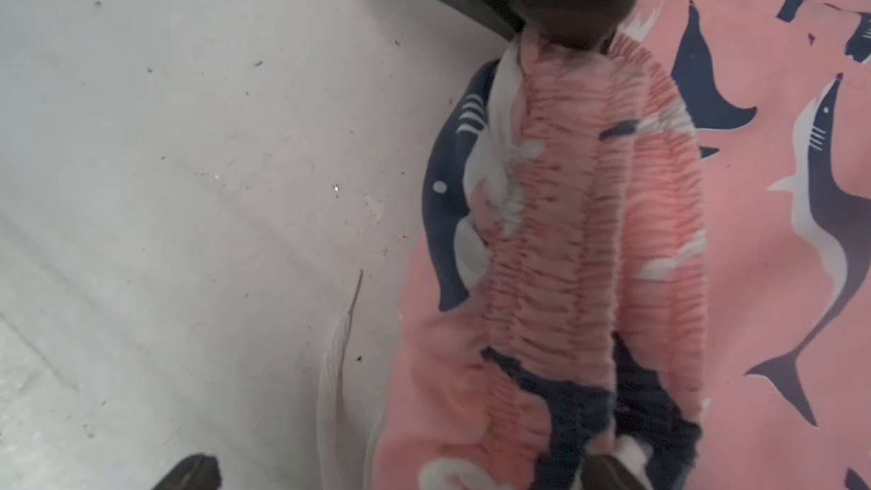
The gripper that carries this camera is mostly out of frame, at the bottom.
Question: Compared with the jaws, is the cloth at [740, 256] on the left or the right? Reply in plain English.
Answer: Right, that's it.

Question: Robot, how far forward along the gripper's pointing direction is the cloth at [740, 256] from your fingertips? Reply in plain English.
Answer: About 100 millimeters, forward only.

